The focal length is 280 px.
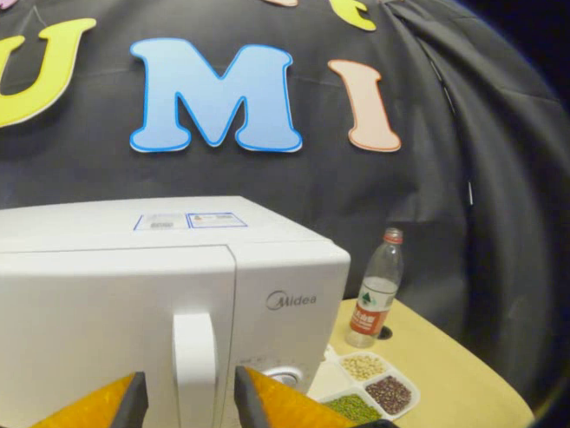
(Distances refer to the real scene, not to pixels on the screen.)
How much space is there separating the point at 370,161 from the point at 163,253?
64.5 cm

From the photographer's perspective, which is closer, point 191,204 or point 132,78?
point 191,204

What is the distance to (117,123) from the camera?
0.444 metres

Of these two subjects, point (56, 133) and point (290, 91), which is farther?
point (290, 91)

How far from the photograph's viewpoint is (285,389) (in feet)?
0.351

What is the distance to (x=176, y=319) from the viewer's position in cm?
12.7

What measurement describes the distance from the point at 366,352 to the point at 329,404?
144mm

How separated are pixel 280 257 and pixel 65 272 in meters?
0.115

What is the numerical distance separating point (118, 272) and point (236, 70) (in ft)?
1.931

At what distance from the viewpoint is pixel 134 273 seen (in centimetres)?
11.4

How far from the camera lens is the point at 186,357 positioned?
0.354 ft

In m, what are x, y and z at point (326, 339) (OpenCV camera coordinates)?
(0.036, 0.098, 0.180)

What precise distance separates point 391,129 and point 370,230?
1.063ft

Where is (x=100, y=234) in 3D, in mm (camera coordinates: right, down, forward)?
(-120, 13, 152)

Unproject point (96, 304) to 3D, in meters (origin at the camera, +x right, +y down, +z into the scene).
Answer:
(-0.092, 0.051, 0.108)

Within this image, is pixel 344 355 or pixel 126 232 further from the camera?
pixel 344 355

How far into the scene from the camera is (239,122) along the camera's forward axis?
55.4 centimetres

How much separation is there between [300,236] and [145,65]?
1.765ft

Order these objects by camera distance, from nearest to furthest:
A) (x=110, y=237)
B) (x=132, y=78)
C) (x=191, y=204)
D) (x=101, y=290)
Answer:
(x=101, y=290)
(x=110, y=237)
(x=191, y=204)
(x=132, y=78)

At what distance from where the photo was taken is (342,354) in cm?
40.9

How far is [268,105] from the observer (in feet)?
1.893

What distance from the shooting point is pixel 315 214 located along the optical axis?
0.627 metres

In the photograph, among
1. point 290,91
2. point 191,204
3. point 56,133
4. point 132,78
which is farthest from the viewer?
point 290,91
